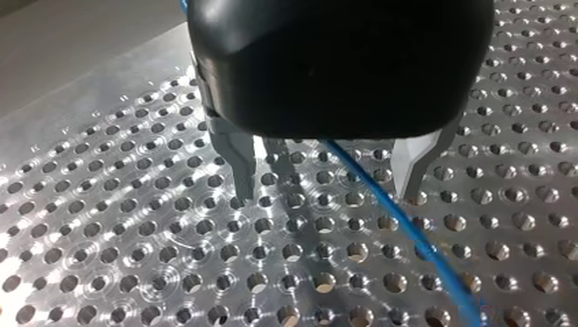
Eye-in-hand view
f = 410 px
Given the surface at (465, 304) and the surface at (226, 179), return the one farther from the camera.
=> surface at (226, 179)
Check: the surface at (383, 262) nearer than 40 centimeters to camera?
=> Yes.
What's the z-distance of the surface at (146, 143) from the camera in centimeters? A rough figure will do. Number only.
=> 24
depth of the surface at (126, 308)
Report lengths in centimeters. A rough figure will do. Number only.
=> 18
Let me know the depth of the surface at (137, 71). Report lengths in centimeters. A rough figure will do. Number only.
=> 29
